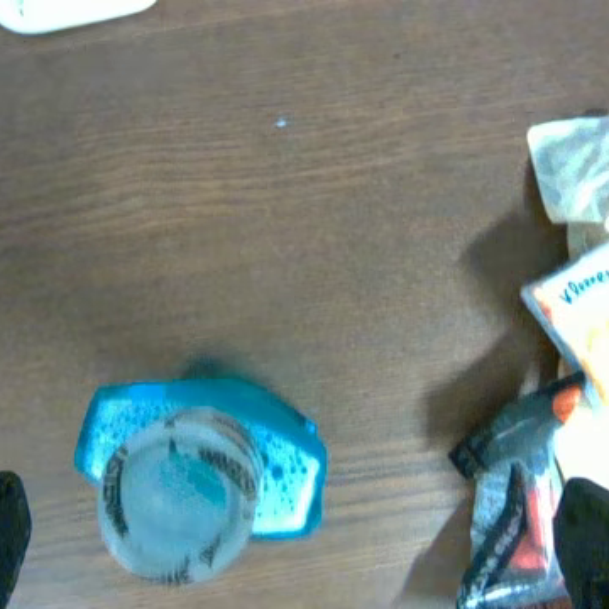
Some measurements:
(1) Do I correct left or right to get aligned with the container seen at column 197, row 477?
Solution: left
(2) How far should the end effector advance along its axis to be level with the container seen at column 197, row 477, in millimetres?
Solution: 9
